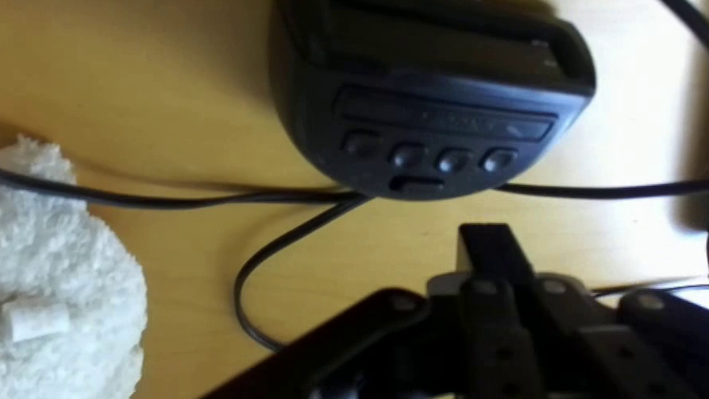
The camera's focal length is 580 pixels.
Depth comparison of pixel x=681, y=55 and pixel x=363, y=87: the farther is pixel x=681, y=55.
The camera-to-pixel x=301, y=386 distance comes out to 95 millimetres.
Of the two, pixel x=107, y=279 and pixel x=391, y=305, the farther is pixel x=107, y=279.
